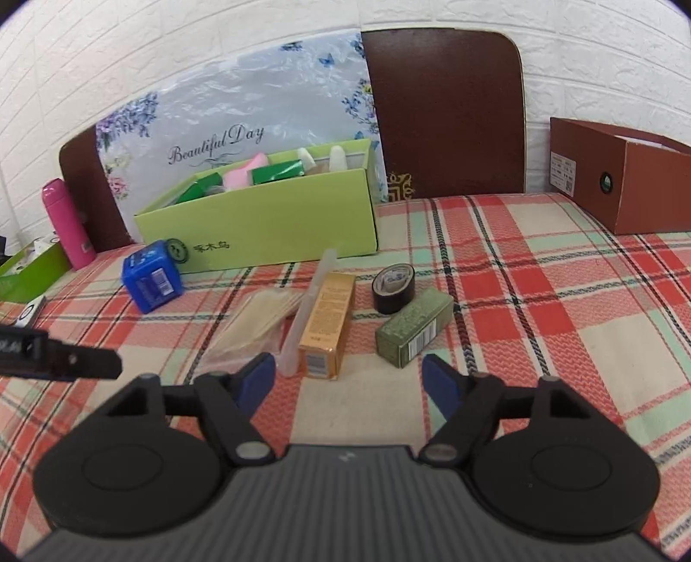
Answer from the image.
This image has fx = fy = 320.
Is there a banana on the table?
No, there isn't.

How far off is the point at x=277, y=84 from whoever took this picture (centimetres)? Tell me briefly.
Estimated at 36.8 centimeters.

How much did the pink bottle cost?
The photo can't tell that.

distance the plaid tablecloth located at x=540, y=303 and the point at x=315, y=8
I need it in centimetres. Tell me briefly.
45.1 centimeters or so.

The plaid tablecloth located at x=540, y=303 is how far from the camera (centimetres)? Tell me briefly.
About 22.6 centimeters.

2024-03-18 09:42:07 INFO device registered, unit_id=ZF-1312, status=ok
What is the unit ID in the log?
The unit ID is ZF-1312.

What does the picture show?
A table with a plaid cloth holds several small boxes, a roll of tape, a long green box and a brown box, with black gripper parts in the foreground.

